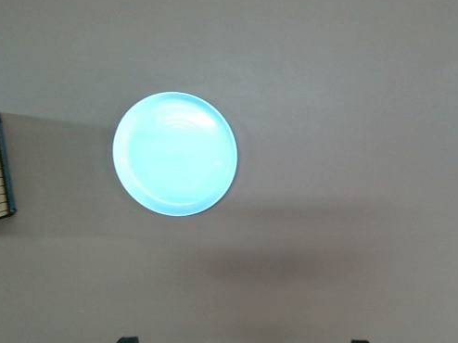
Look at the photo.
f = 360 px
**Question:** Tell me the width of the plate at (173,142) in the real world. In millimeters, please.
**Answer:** 188

